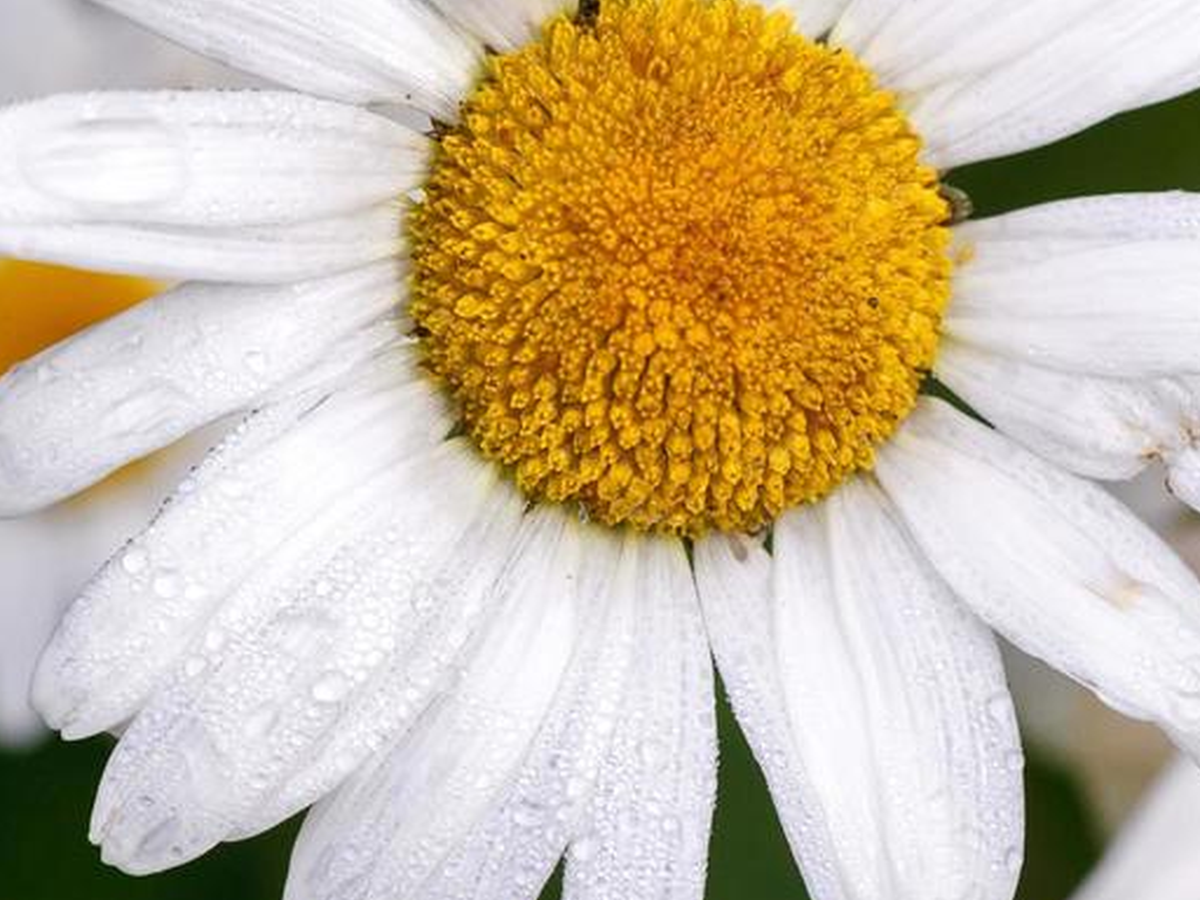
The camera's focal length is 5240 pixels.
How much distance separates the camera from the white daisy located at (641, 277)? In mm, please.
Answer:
148 mm
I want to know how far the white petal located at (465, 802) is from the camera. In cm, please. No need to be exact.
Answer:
15 cm
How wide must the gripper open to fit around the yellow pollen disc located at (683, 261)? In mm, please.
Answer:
16 mm
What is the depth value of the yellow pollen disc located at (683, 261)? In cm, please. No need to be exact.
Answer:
15 cm
